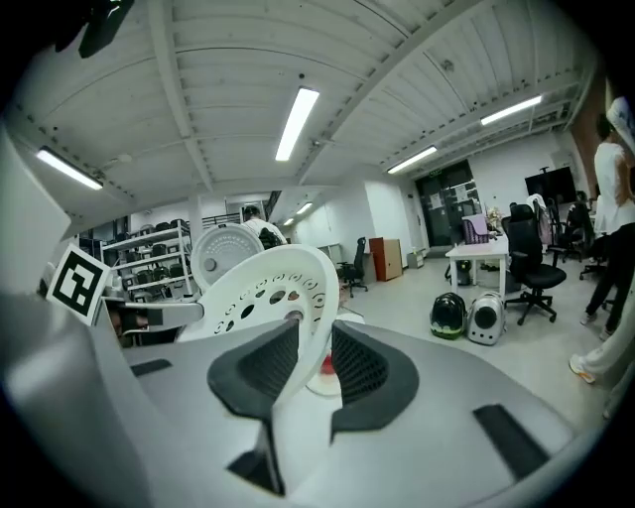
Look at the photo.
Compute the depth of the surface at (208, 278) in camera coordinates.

roughly 452 millimetres

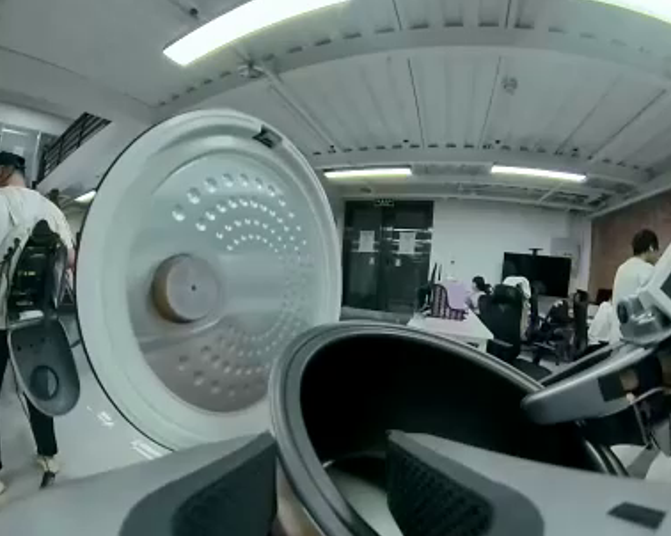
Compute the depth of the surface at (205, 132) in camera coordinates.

roughly 158 millimetres

